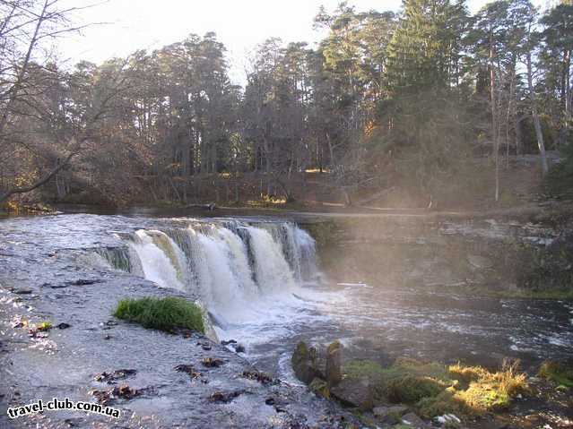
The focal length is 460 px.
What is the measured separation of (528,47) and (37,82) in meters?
28.8

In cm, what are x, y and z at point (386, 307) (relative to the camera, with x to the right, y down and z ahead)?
(344, 319, 1592)

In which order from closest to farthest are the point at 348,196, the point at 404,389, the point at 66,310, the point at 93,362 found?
the point at 93,362, the point at 66,310, the point at 404,389, the point at 348,196

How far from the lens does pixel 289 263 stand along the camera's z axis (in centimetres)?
1991

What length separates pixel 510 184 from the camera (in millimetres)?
30032

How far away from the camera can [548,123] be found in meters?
34.9

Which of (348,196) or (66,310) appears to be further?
(348,196)

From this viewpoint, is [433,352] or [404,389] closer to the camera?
[404,389]

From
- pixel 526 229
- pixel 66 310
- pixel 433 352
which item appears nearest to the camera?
pixel 66 310

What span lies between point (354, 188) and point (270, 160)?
744 centimetres

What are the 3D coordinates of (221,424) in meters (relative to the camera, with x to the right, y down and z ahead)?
(-0.57, 1.84, 4.07)

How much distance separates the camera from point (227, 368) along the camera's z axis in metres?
5.29

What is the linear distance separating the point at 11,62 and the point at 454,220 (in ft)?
61.8

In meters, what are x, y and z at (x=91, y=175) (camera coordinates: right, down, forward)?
(-3.07, -0.62, 7.33)

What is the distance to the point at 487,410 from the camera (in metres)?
8.41

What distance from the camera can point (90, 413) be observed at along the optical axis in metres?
4.05

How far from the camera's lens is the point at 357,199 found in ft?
116

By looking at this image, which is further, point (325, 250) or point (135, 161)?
point (325, 250)

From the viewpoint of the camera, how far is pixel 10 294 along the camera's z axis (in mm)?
7704

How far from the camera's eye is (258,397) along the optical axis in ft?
15.3

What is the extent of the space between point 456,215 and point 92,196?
2369cm

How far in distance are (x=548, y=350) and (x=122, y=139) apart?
11409 mm

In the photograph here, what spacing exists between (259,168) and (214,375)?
130 feet
